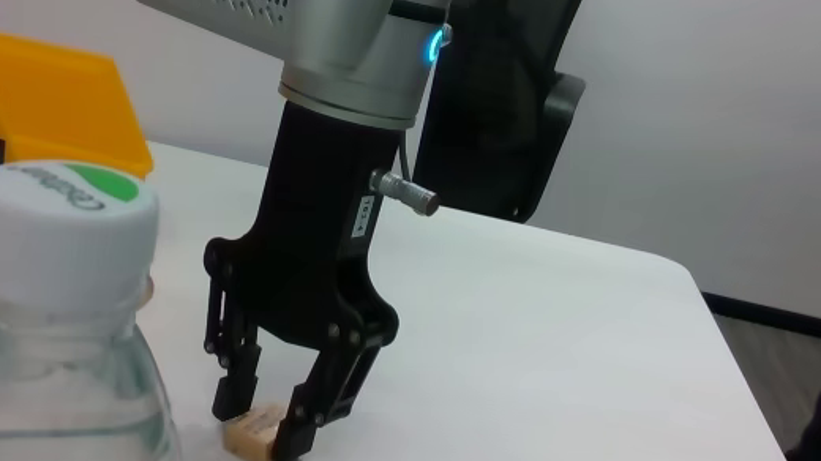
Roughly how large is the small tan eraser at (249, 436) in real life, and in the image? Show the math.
True size: about 2.4 cm
Opposite edges: (243, 459), (258, 407)
Size in pixels = sqrt((258 - 243)^2 + (459 - 407)^2) = 54 px
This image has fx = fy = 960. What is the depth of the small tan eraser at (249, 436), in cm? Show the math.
Depth = focal length * true size / size in pixels = 960 * 2.4 / 54 = 42.7 cm
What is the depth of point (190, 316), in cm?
53.3
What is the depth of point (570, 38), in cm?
231.3
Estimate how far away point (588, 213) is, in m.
2.438
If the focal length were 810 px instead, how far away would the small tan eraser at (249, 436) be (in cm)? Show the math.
Depth = focal length * true size / size in pixels = 810 * 2.4 / 54 = 36.0 cm
